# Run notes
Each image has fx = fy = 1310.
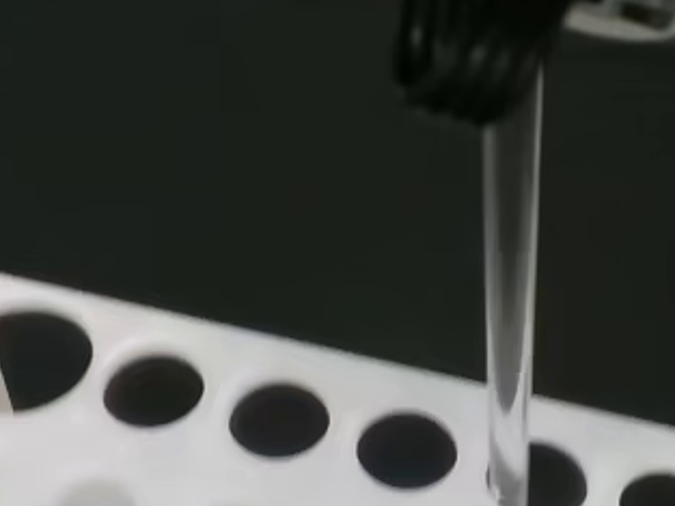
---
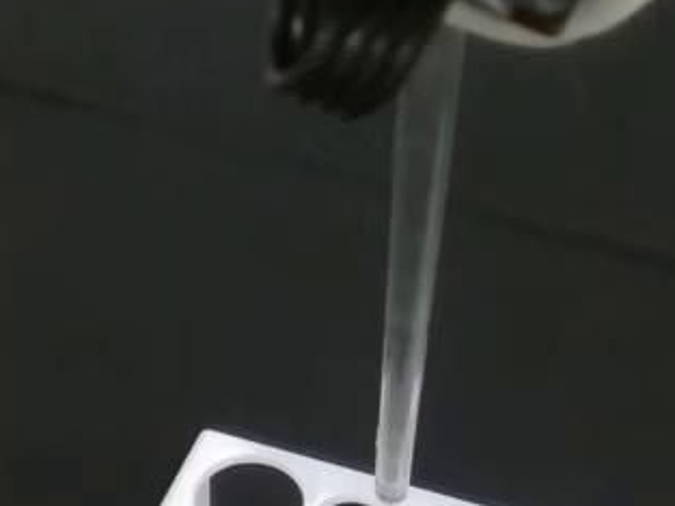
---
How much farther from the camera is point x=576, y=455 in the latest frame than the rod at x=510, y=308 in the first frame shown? 0.287 m.
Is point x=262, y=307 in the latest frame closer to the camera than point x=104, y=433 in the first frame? No.
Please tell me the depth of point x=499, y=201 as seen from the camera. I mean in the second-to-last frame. 0.207 m.
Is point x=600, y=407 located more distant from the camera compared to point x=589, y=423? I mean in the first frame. Yes.
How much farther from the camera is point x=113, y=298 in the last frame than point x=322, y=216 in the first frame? 0.116 m.
